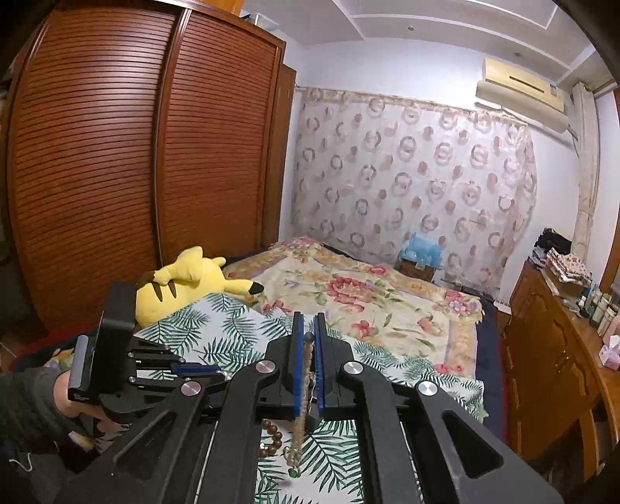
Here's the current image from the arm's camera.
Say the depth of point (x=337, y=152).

About 81.6in.

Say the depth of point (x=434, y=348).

About 34.5in.

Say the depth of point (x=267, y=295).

About 43.6in.

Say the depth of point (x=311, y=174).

About 89.8in.

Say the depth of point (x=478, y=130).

About 53.8in.

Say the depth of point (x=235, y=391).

About 2.5in.

